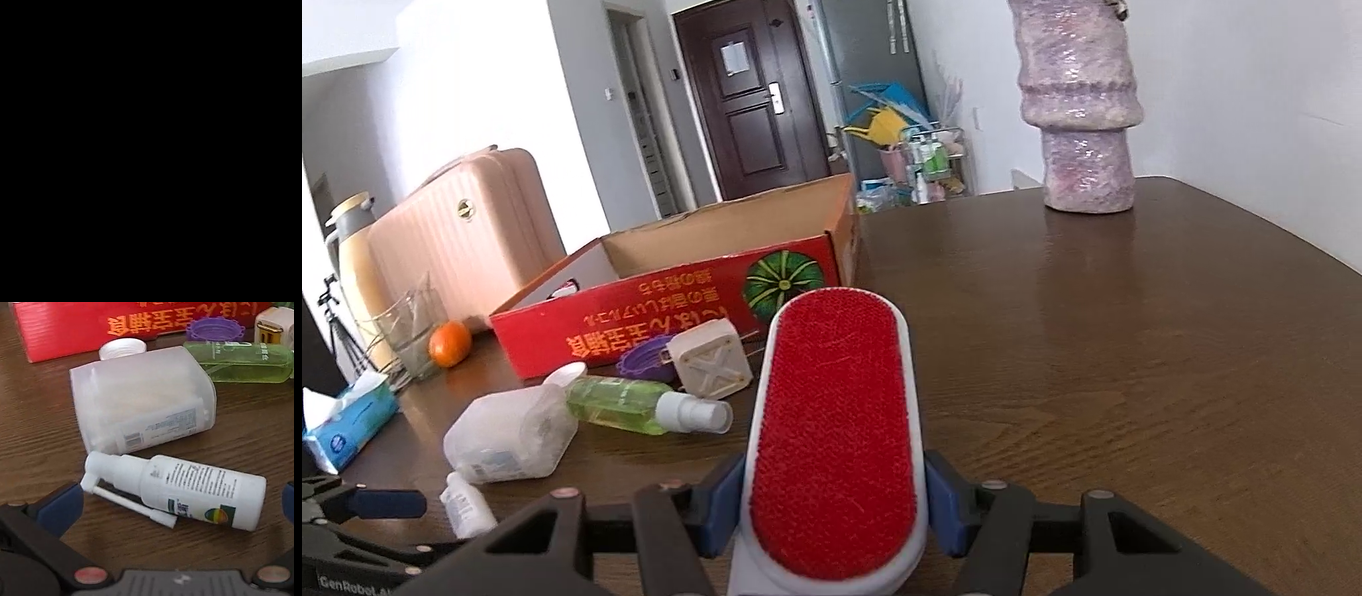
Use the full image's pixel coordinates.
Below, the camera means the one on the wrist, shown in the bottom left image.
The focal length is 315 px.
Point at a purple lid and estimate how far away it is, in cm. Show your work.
Location: (214, 329)
Opposite edges: (185, 329), (245, 329)
Apparent size = 245 − 185 = 60 px
Actual size ≈ 5.6 cm
Distance from the camera = focal length × actual size ÷ apparent size = 315 × 5.6 ÷ 60 = 29.4 cm
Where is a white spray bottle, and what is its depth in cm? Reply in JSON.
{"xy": [185, 491], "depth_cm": 14.5}
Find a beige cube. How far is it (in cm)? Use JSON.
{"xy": [279, 329], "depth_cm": 25.1}
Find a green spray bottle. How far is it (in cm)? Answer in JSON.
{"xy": [252, 360], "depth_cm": 23.2}
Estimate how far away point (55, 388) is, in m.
0.26
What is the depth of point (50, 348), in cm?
28.4
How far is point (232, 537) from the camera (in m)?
0.15
